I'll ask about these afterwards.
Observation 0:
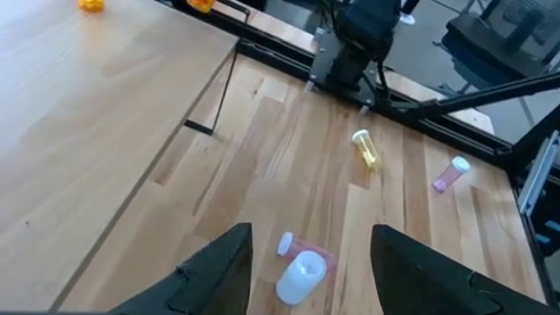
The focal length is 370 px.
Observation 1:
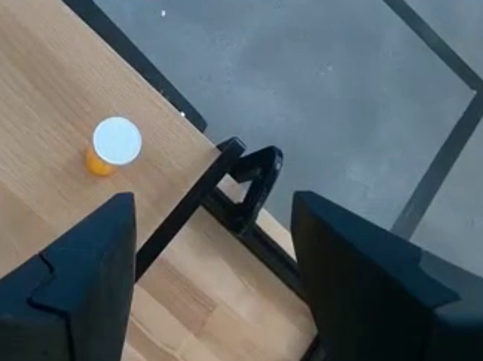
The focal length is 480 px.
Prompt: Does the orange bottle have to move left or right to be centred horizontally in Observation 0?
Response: right

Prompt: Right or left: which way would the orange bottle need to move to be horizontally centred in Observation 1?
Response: right

